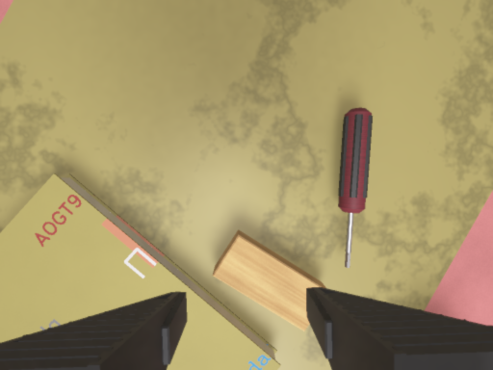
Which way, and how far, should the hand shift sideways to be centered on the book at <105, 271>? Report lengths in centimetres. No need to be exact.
left by 8

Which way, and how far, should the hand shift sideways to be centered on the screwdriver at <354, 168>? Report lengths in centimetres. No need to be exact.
right by 7

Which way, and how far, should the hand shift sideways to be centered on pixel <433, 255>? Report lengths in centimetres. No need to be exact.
right by 13

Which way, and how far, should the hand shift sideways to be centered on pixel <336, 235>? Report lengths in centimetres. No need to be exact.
right by 6

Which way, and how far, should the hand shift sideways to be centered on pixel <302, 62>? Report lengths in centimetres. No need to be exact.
right by 4

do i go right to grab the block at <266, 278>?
Yep

